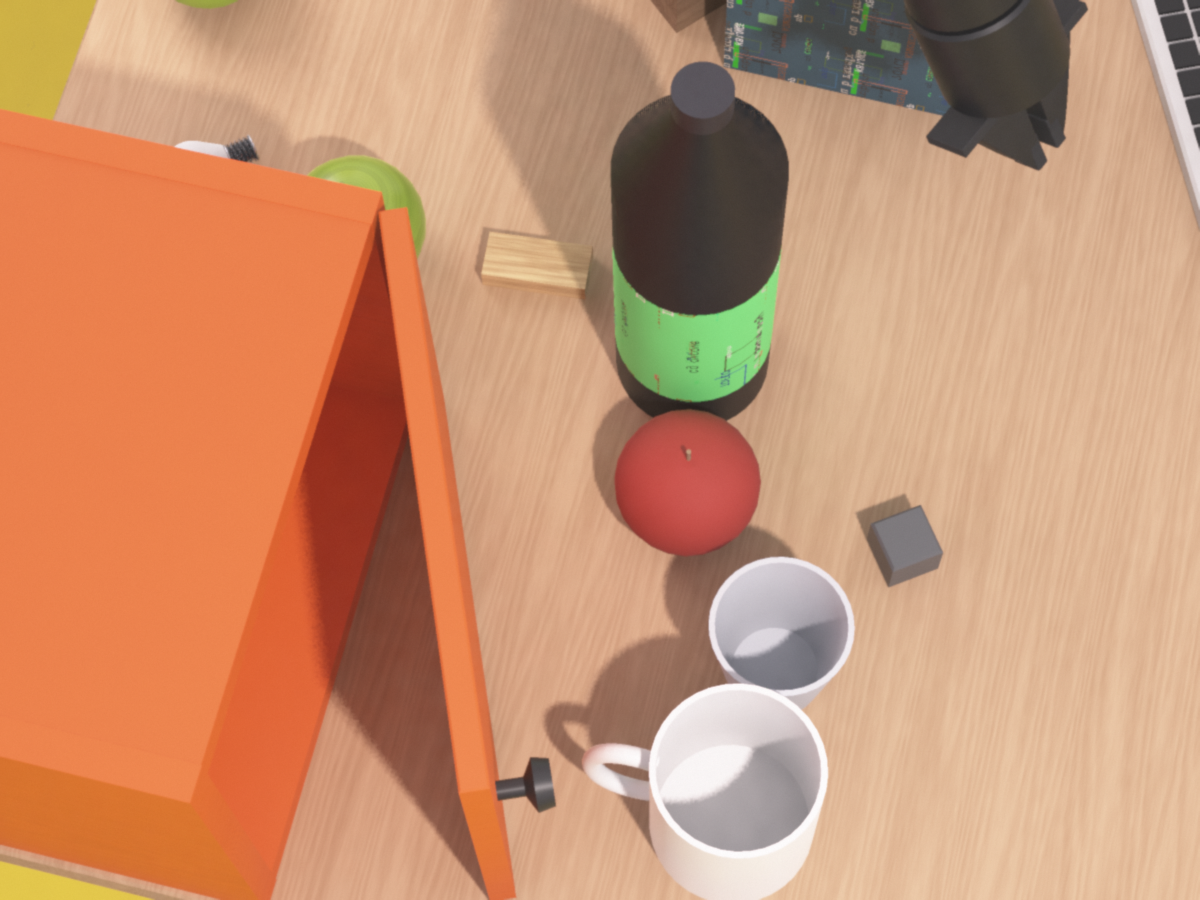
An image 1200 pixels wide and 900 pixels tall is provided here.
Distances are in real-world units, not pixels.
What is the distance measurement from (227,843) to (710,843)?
10.86 inches

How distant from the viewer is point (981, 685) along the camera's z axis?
1.397 m

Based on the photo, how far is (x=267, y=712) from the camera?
1.380 m

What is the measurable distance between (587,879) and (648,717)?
0.311 ft

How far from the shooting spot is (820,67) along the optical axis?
1.510 meters

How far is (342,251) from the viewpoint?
4.030 feet

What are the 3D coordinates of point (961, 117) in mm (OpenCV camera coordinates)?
(165, -152, 1168)

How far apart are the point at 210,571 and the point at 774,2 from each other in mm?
506

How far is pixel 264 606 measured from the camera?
1402mm

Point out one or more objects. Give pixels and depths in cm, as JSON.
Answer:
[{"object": "cup", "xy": [781, 628], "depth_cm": 140.6}, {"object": "block", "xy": [537, 265], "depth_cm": 147.8}]

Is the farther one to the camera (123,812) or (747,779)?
(747,779)

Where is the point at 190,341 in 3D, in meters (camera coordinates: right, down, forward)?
(-0.194, -0.051, 1.213)

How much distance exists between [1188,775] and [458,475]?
17.10 inches

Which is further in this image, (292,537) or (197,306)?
(292,537)

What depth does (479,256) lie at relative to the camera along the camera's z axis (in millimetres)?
1497

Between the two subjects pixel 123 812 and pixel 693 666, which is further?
pixel 693 666

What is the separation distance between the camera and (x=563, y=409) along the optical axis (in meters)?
1.461

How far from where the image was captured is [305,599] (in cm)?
140.3
